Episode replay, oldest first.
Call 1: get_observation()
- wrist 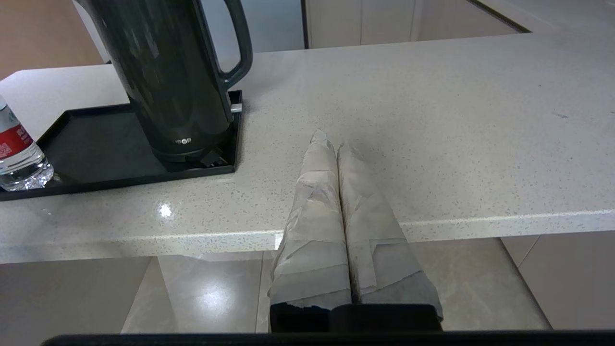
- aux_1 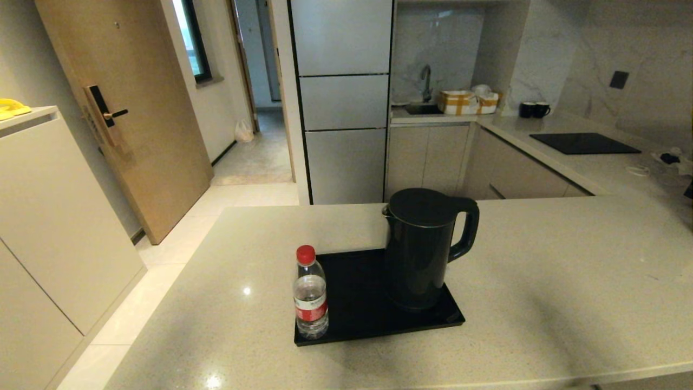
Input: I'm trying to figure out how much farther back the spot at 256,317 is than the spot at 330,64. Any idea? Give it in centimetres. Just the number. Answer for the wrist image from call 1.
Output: 40.8
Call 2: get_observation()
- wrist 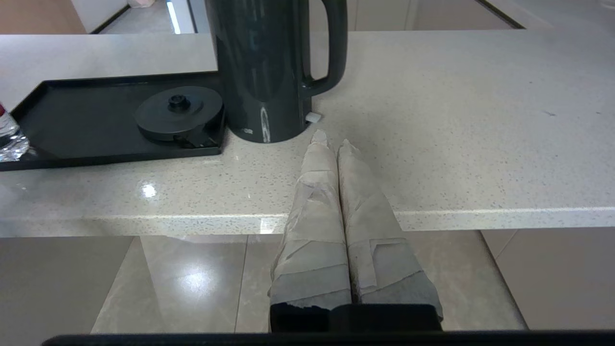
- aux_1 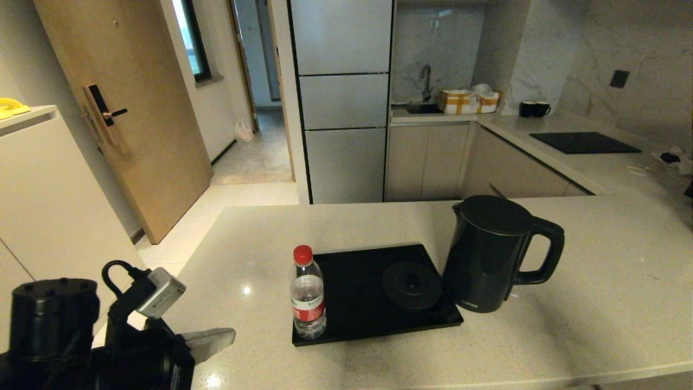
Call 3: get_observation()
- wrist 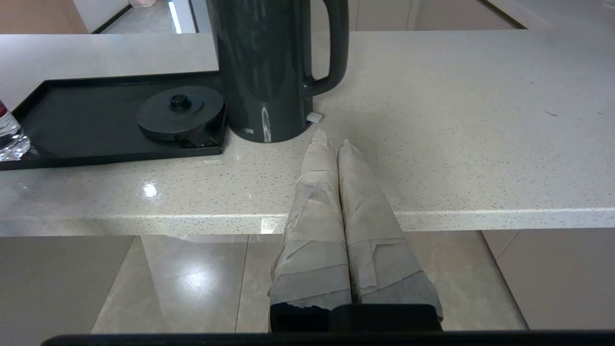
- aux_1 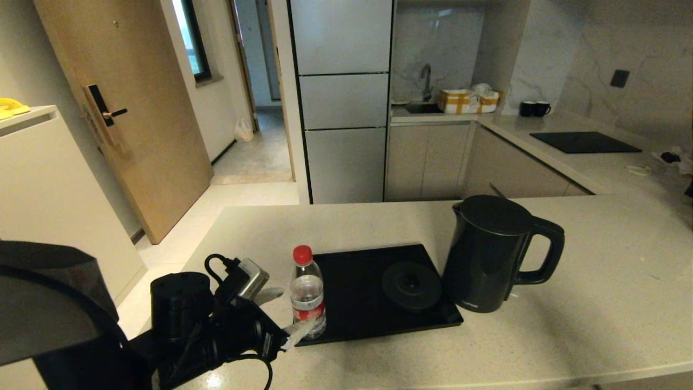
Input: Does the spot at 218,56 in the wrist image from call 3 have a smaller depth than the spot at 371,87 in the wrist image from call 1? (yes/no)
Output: Yes.
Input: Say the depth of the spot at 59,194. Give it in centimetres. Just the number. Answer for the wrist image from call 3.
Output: 38.3
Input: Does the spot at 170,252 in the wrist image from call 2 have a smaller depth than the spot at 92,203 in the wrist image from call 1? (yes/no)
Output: No.
